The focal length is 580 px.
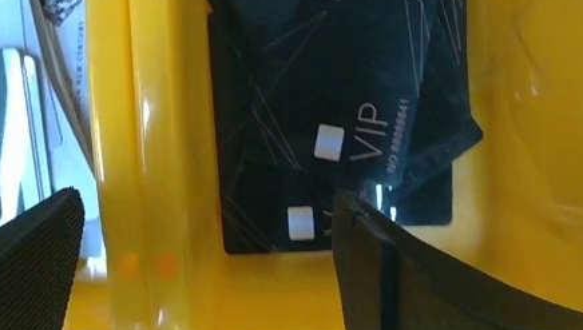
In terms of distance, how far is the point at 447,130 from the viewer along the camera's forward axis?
0.654ft

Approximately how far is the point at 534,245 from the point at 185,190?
10.9 cm

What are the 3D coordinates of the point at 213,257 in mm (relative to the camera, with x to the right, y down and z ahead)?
(-25, 29, 181)

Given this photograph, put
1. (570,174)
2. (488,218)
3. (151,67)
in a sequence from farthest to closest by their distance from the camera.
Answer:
(488,218)
(570,174)
(151,67)

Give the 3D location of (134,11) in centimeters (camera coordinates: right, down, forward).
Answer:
(-3.8, -3.7, 13.2)

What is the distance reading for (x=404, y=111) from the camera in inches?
7.68

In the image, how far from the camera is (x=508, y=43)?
0.19 meters

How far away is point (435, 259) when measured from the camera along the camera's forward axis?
0.334ft

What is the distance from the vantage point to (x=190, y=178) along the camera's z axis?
0.15 m

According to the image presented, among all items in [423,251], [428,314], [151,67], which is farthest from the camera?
[151,67]

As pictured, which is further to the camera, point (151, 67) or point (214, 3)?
point (214, 3)

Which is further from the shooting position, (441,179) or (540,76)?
(441,179)

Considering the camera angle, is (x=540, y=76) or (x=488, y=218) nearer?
(x=540, y=76)

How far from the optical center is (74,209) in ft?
0.45

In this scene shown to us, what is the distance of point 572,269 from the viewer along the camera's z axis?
162 millimetres

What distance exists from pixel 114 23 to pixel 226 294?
10.1 centimetres

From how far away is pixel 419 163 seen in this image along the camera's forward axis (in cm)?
19.9

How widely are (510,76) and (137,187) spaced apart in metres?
0.12

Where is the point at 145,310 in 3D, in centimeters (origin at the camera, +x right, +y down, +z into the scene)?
(-3.8, 3.7, 14.7)

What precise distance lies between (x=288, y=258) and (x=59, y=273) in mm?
96

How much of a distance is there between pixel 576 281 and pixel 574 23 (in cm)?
6.7

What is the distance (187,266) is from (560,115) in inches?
4.20

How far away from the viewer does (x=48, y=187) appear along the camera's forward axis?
0.651 ft
